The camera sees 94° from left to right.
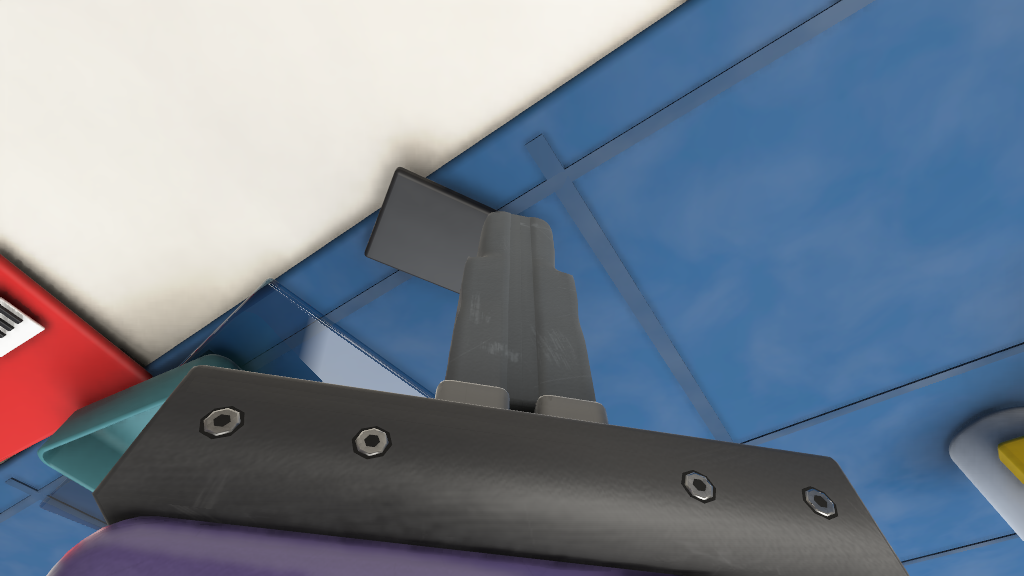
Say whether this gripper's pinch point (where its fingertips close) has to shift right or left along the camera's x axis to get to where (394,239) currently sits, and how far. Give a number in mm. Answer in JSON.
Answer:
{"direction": "left", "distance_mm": 50}

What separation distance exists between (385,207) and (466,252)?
0.04 m

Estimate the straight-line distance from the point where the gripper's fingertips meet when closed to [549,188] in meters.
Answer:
0.06

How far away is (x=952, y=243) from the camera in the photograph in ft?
0.70

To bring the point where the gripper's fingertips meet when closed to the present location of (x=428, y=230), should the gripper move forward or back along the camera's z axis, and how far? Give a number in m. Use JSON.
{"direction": "forward", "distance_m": 0.050}

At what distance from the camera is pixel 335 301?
23.2 centimetres

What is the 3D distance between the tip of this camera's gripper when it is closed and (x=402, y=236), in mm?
70

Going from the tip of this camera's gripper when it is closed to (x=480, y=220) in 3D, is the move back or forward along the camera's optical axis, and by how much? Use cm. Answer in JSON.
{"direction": "forward", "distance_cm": 4.7}

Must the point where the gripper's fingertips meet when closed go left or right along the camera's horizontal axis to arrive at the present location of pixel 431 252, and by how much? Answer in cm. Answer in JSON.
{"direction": "left", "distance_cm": 3.5}

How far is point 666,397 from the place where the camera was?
269 mm

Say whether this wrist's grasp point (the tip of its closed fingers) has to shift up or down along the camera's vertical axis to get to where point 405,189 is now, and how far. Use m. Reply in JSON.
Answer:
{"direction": "up", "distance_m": 0.028}

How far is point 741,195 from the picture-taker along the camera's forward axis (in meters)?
0.20

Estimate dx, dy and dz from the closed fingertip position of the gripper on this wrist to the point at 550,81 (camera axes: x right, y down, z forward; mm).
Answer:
(15, -67, 28)

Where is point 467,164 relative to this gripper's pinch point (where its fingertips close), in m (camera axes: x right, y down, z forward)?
(-0.018, -0.039, 0.040)

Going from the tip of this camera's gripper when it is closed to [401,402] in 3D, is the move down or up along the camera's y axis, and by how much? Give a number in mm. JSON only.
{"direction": "down", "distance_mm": 27}

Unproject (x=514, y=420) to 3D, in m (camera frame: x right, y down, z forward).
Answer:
(0.000, 0.018, 0.067)

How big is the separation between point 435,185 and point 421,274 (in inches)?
1.69

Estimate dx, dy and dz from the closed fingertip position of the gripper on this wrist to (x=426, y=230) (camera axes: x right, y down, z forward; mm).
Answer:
(-36, -13, 50)

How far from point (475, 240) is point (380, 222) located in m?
0.04

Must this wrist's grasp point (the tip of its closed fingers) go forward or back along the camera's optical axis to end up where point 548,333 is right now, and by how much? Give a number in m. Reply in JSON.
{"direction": "back", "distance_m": 0.054}
